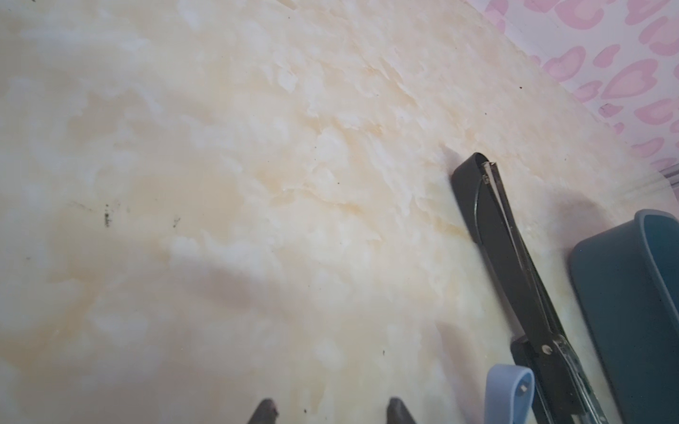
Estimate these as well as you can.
Query: Find the real distance, not the image one, between the surface at (227,184) and the surface at (89,316).
Result: 80 millimeters
Query: how far away is the surface at (227,184) from the camera in this shot
Result: 167 millimeters
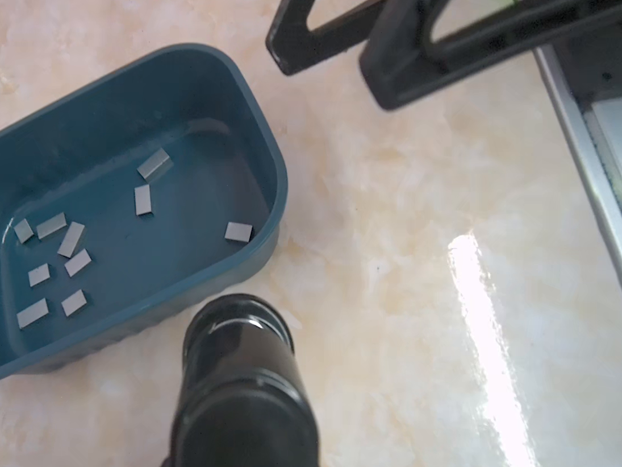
Query: Find the real distance, not the image one, between the surface at (447,54) and the surface at (153,303).
Result: 167 millimeters
Query: how far away is the surface at (551,167) from the camera in this shot
Result: 291 millimeters
